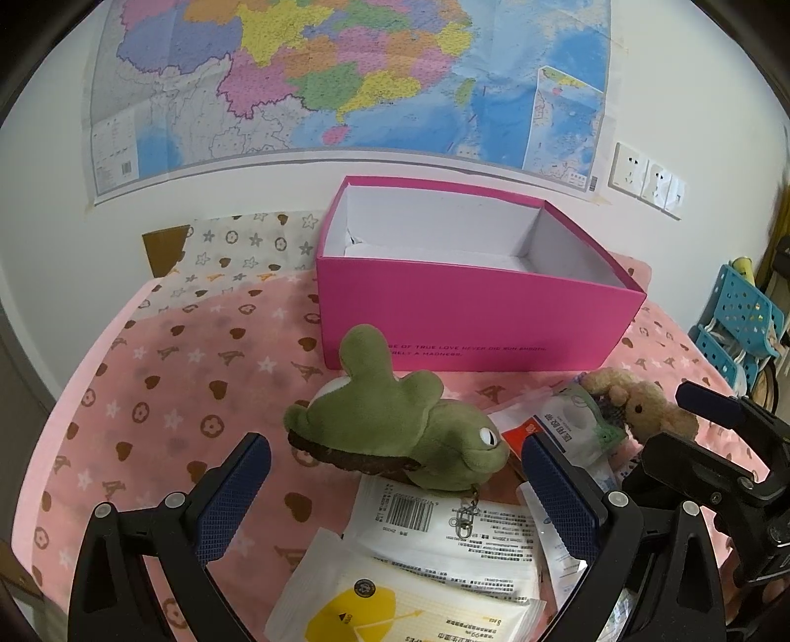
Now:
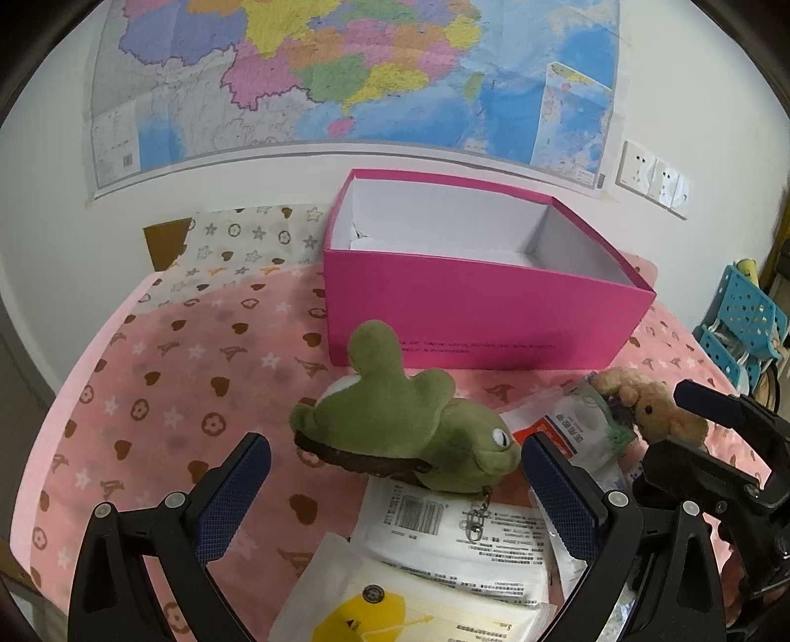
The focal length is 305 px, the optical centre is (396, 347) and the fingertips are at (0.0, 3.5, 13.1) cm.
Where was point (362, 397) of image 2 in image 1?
[353, 399]
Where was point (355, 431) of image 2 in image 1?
[347, 431]
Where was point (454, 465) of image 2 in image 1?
[445, 465]
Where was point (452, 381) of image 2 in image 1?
[439, 383]
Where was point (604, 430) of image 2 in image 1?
[592, 429]
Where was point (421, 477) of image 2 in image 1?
[411, 476]
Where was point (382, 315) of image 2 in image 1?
[374, 319]
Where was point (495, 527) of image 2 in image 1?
[485, 524]
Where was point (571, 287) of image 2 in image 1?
[562, 290]
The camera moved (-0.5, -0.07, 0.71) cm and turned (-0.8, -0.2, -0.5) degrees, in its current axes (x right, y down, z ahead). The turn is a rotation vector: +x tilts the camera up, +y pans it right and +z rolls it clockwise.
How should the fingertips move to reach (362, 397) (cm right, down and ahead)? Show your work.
In image 1: (353, 399)
Lens distortion: small
With the camera's turn undone = (353, 399) rotated by (0.8, 0.2, 0.5) degrees = (354, 394)
Disparity in x = 354 - 362 = -8 px, too small to triangulate
Estimated depth ≈ 14.3 cm
Right of the camera = (x - centre x) · depth / focal length = (362 - 396) · 14.3 / 305 = -1.6 cm
Down from the camera = (y - centre y) · depth / focal length = (397 - 347) · 14.3 / 305 = 2.3 cm
From the fingertips = (right, down, depth) - fingertips = (-1.6, 2.3, 14.3) - (0.0, 3.5, 13.1) = (-1.6, -1.2, 1.2) cm
Is that point where the fingertips would close? no
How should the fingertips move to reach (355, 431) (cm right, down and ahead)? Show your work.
In image 1: (347, 431)
Lens distortion: small
With the camera's turn undone = (347, 431) rotated by (0.8, 0.2, 0.5) degrees = (348, 426)
Disparity in x = 348 - 355 = -7 px, too small to triangulate
Estimated depth ≈ 13.9 cm
Right of the camera = (x - centre x) · depth / focal length = (355 - 396) · 13.9 / 305 = -1.9 cm
Down from the camera = (y - centre y) · depth / focal length = (431 - 347) · 13.9 / 305 = 3.8 cm
From the fingertips = (right, down, depth) - fingertips = (-1.9, 3.8, 13.9) - (0.0, 3.5, 13.1) = (-1.9, 0.3, 0.8) cm
Is that point where the fingertips would close? maybe
